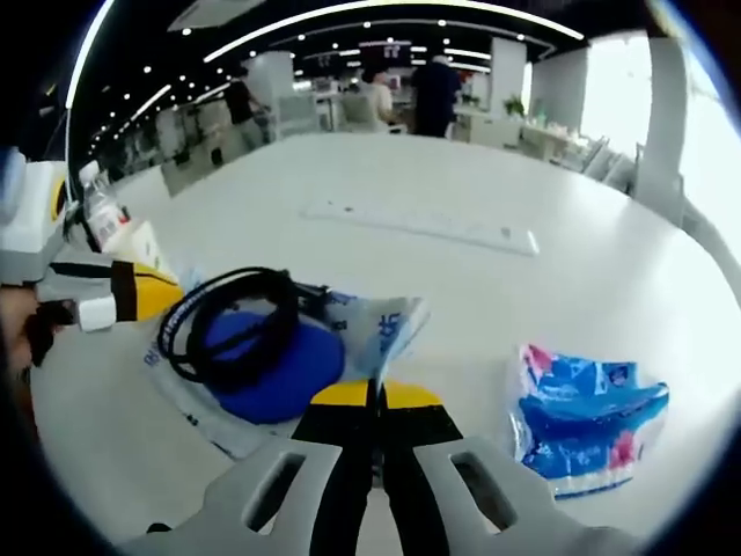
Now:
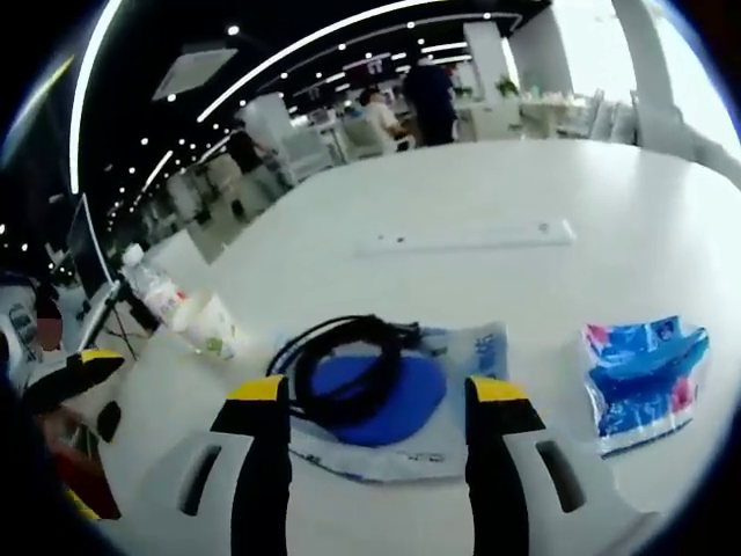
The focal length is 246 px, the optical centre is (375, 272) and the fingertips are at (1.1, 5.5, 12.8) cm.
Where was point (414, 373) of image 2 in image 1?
[309, 344]
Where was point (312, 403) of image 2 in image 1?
[201, 359]
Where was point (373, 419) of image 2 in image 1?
[255, 389]
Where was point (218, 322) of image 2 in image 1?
[143, 252]
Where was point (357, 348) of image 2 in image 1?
[260, 305]
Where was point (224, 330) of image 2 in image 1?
[147, 261]
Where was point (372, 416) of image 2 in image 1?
[255, 385]
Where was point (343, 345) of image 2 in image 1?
[248, 300]
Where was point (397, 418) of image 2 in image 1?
[278, 393]
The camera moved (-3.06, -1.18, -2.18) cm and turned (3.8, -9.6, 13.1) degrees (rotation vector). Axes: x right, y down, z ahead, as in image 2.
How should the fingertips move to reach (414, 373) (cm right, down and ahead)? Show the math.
In image 1: (309, 344)
Lens distortion: too large to triangulate
Estimated depth: about 16.5 cm
Right of the camera: about 2.8 cm
Down from the camera: about 7.2 cm
Offset = (right, down, depth) - fingertips = (2.8, 7.2, 16.5) - (1.1, 5.5, 12.8) = (1.7, 1.7, 3.7) cm
Between the fingers? no
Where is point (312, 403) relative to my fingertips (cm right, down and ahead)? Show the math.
In image 1: (201, 359)
Lens distortion: too large to triangulate
Estimated depth: about 16.4 cm
Right of the camera: about -4.8 cm
Down from the camera: about 10.0 cm
Offset = (right, down, depth) - fingertips = (-4.8, 10.0, 16.4) - (1.1, 5.5, 12.8) = (-5.9, 4.5, 3.6) cm
Between the fingers? no
